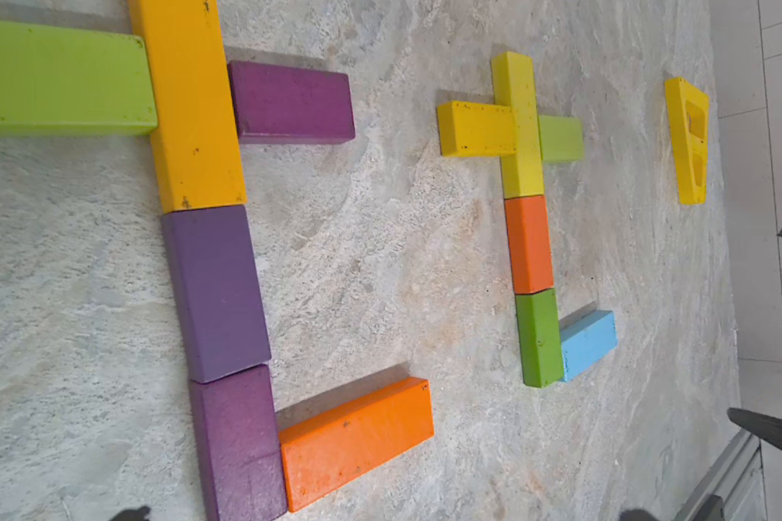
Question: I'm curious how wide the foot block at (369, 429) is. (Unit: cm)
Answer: Roughly 3.2 centimeters

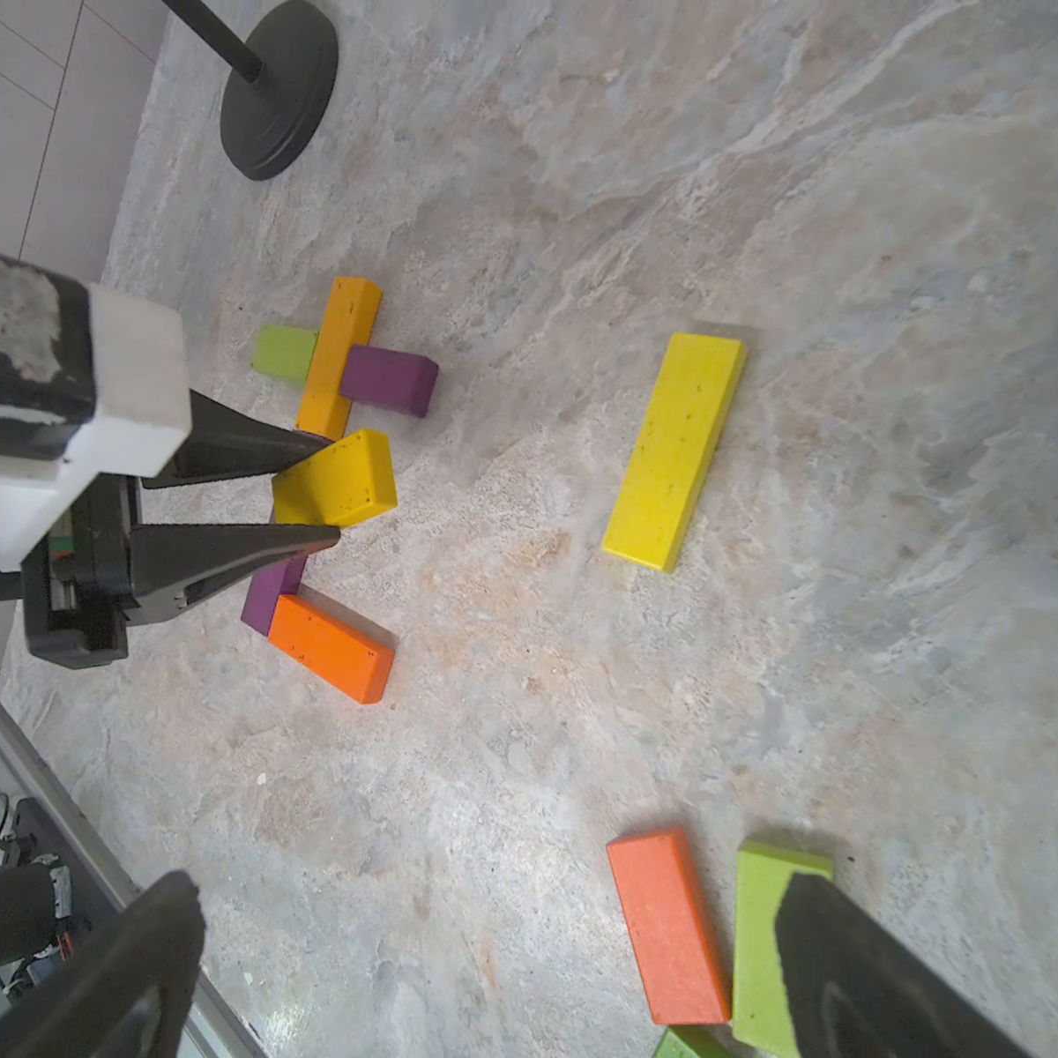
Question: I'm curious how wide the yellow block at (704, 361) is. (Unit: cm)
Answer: Roughly 3.1 centimeters

